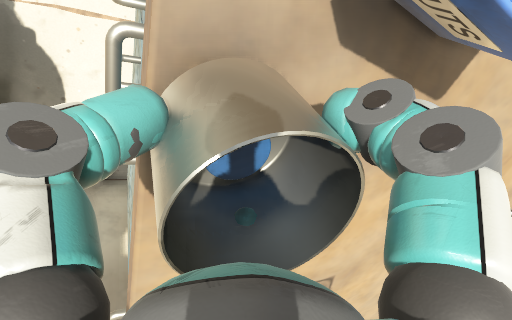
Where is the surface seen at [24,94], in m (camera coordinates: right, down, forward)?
(-0.681, -0.193, 0.891)

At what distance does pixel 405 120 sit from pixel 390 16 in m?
0.108

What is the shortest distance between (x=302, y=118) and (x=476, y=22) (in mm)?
88

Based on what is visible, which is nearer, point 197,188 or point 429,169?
point 429,169

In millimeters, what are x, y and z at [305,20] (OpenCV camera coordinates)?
(24, -68, 147)

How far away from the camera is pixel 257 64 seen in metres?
0.123

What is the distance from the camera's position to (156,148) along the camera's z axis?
10.7 centimetres

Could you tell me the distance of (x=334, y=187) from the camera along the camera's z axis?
125 millimetres

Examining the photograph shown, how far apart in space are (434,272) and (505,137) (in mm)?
290

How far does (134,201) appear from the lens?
0.666 ft

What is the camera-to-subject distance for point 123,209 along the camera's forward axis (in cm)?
104.8

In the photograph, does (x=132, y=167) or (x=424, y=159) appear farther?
(x=132, y=167)

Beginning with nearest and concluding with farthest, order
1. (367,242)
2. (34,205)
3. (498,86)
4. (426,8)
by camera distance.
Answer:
(34,205) < (426,8) < (498,86) < (367,242)

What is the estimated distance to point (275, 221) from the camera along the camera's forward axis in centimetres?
14.3

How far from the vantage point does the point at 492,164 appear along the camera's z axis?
66 mm

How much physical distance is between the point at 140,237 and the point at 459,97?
0.793 feet

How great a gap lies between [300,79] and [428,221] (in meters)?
0.120

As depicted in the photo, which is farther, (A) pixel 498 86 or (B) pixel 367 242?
(B) pixel 367 242

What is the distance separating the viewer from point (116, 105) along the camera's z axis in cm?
9.0

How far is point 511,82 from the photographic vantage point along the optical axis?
8.97 inches

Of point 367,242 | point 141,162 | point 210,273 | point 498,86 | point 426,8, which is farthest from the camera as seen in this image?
point 367,242

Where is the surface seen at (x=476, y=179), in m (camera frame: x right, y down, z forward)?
(0.046, 0.004, 0.063)
